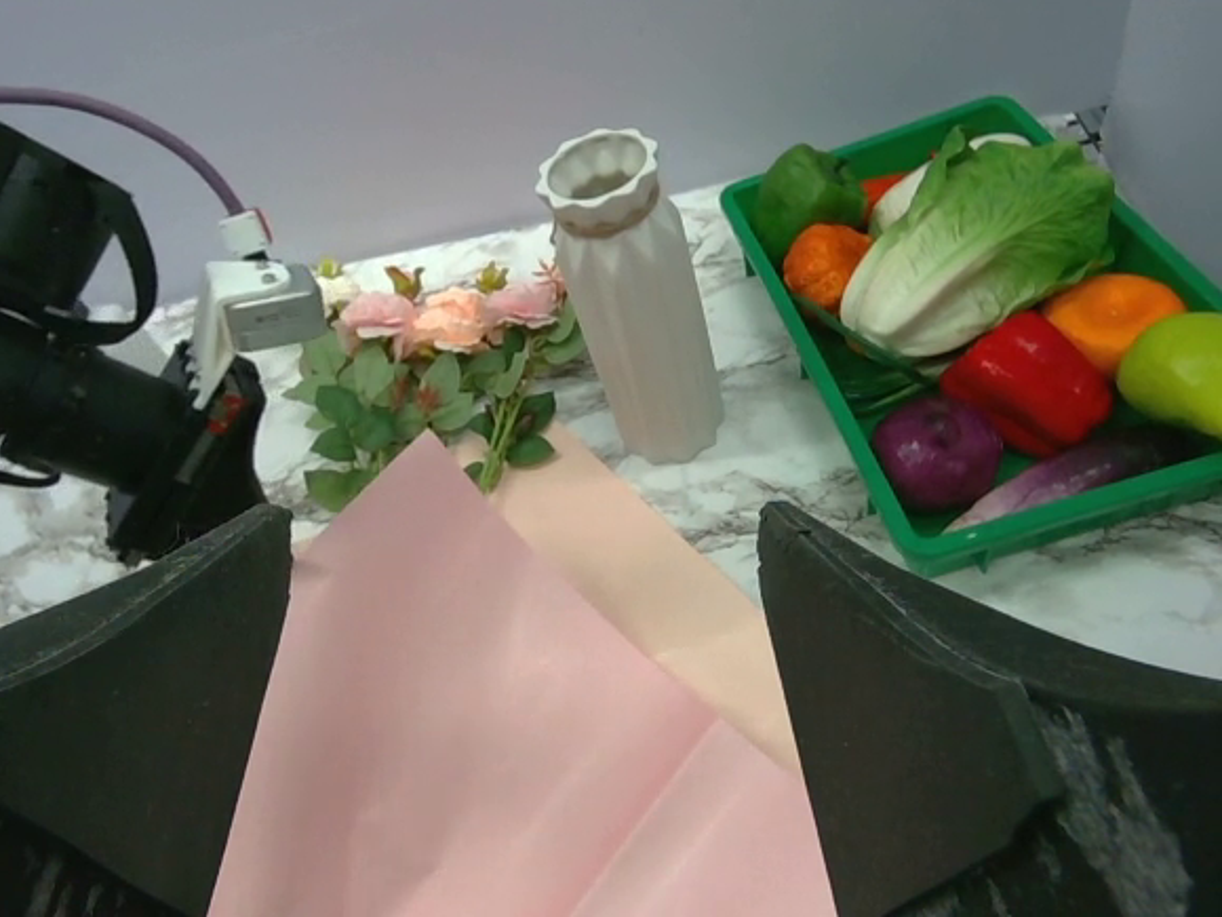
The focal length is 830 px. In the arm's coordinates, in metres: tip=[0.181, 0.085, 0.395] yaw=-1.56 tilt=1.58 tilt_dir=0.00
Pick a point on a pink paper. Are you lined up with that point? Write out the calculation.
Pink paper: pixel (470, 749)
Spot straight below the gripper: (752, 913)
Gap right in the image ≈ -0.160 m
Gap up in the image ≈ 0.101 m
Image right, in the arm's axes = (cos(yaw), sin(yaw)) = (cos(-1.56), sin(-1.56)) = (0.011, -1.000)
Image up, in the arm's axes = (-sin(yaw), cos(yaw)) = (1.000, 0.011)
Move = gap right × image right + gap up × image up = -0.160 × (0.011, -1.000) + 0.101 × (1.000, 0.011) = (0.099, 0.161) m
Goal = tip + move = (0.181, 0.085) + (0.099, 0.161) = (0.280, 0.246) m
Length of the move = √(0.099² + 0.161²) = 0.189 m
Lined up (within 0.02 m)? 0.189 ≥ 0.02, so no
